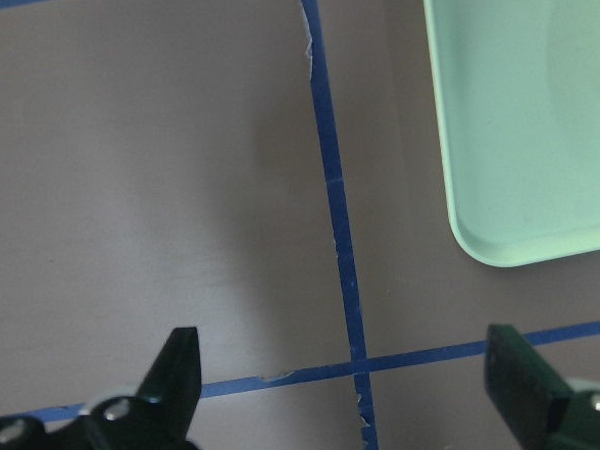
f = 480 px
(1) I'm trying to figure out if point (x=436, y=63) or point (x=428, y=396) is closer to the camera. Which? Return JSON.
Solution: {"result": "point (x=436, y=63)"}
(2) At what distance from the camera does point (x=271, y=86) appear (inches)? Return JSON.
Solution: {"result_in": 9.9}
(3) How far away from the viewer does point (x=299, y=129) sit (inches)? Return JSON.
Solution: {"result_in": 10.1}
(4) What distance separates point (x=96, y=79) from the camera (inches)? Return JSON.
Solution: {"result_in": 9.8}
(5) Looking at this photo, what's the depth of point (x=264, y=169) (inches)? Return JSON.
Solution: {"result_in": 10.4}
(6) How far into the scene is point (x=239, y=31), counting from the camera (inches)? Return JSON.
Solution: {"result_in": 9.5}
